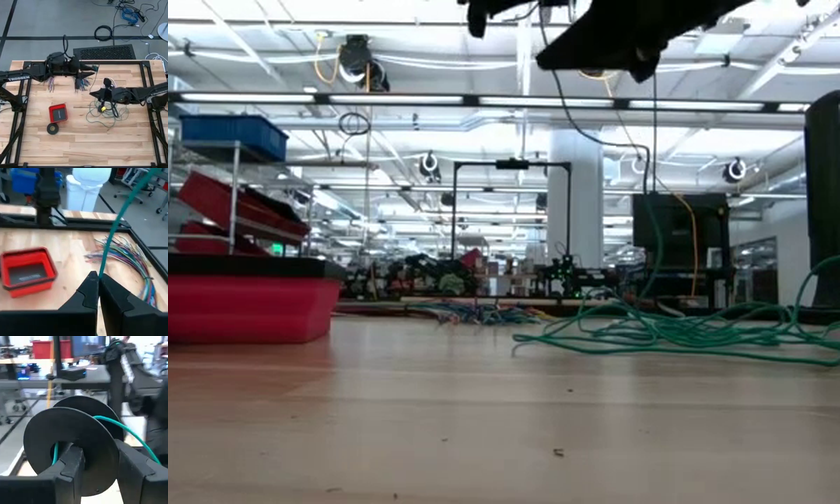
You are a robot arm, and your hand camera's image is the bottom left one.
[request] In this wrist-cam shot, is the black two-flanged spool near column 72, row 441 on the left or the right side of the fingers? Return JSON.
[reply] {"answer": "left"}
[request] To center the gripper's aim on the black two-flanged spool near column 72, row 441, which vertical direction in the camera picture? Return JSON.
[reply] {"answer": "up"}
